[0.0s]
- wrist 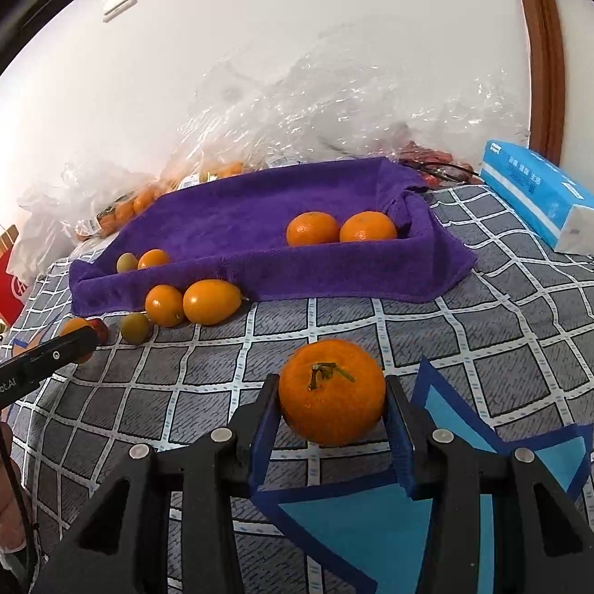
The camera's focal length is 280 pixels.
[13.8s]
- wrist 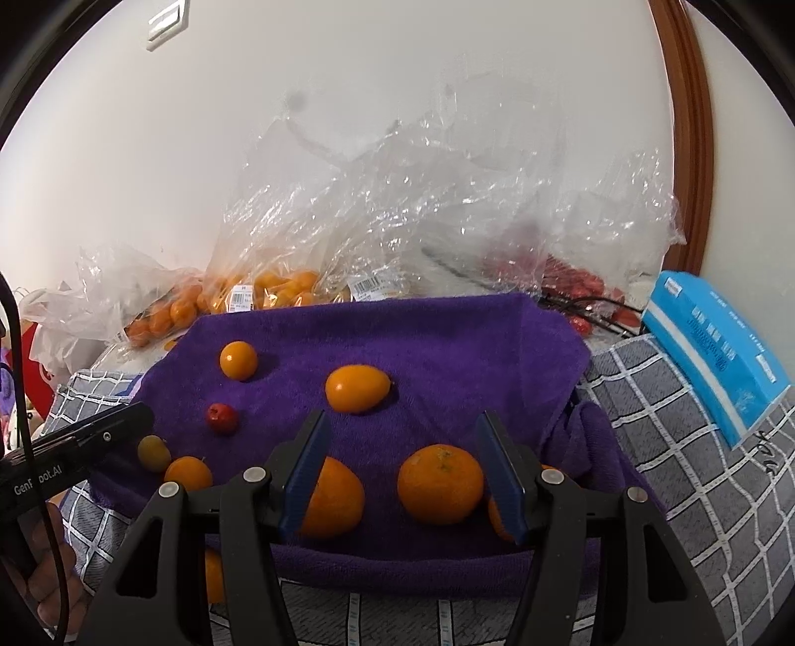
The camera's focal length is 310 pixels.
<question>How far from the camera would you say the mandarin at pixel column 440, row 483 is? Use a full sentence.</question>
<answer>In this image, the depth of the mandarin at pixel column 440, row 483 is roughly 12.6 centimetres.</answer>
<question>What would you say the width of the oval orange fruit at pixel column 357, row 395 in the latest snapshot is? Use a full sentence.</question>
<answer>The width across the oval orange fruit at pixel column 357, row 395 in the latest snapshot works out to 4.3 centimetres.</answer>
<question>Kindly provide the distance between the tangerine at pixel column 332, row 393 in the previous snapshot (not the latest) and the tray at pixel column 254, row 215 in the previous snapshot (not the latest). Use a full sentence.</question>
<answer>The distance from the tangerine at pixel column 332, row 393 in the previous snapshot (not the latest) to the tray at pixel column 254, row 215 in the previous snapshot (not the latest) is 26.2 centimetres.</answer>
